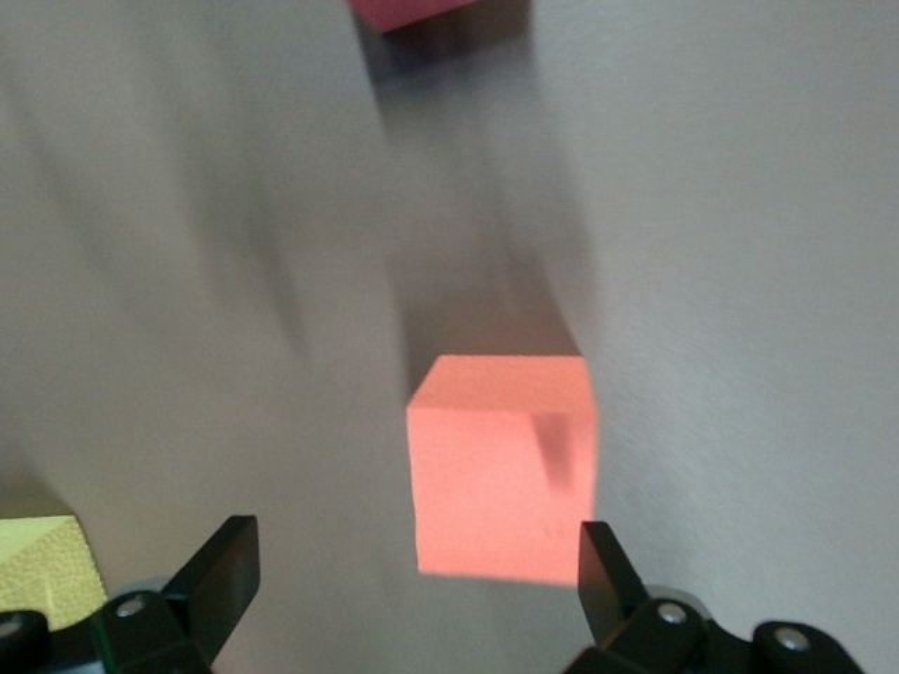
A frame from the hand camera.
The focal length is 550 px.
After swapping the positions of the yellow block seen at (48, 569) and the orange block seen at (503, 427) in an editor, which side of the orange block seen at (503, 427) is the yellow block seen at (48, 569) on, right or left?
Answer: Right.
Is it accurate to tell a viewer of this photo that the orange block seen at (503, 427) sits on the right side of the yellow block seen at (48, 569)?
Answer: Yes.
